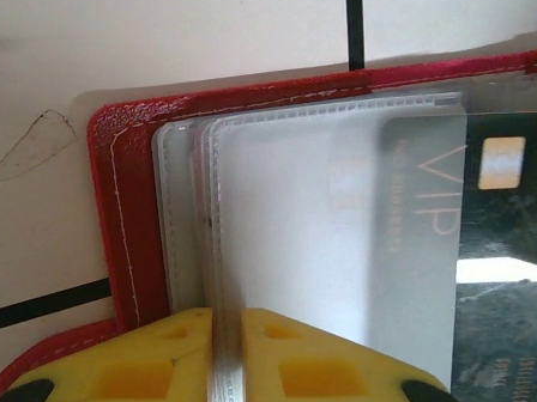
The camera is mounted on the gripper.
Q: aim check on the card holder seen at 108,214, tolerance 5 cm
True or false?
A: true
